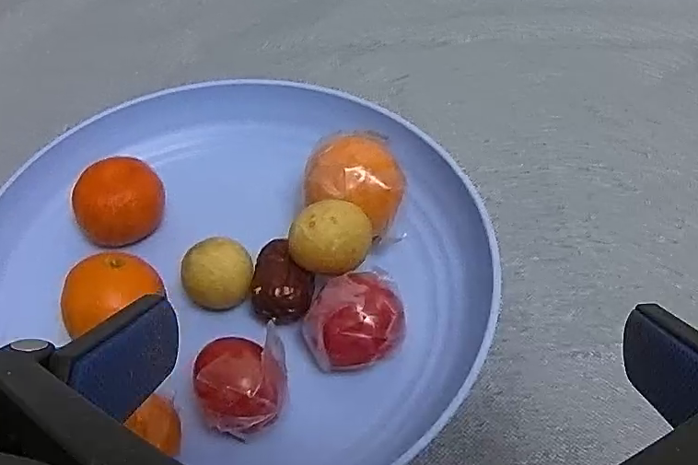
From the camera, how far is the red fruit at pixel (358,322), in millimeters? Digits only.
212

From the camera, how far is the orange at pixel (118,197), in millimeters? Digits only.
247

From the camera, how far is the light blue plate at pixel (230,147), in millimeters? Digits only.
295

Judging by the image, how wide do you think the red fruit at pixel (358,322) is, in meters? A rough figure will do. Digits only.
0.03

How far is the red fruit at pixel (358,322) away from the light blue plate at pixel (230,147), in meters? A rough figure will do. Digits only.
0.12

